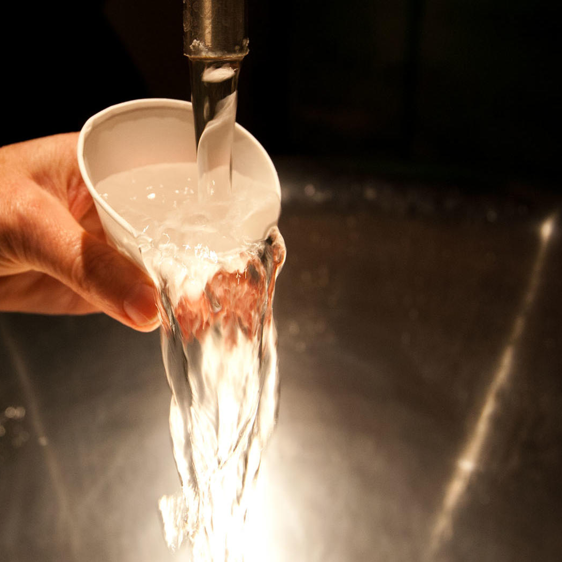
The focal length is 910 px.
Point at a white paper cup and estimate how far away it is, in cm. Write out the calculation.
Position in the image: (154, 146)
Endpoints: (78, 156), (266, 154)
Apparent size = √((266 - 78)² + (156 - 154)²) = 188 px
Physical size ≈ 7.7 cm
Depth = focal length × physical size / apparent size = 910 × 7.7 / 188 = 37.3 cm
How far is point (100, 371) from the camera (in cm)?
54.6
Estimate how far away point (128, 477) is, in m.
0.476
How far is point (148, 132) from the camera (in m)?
0.377
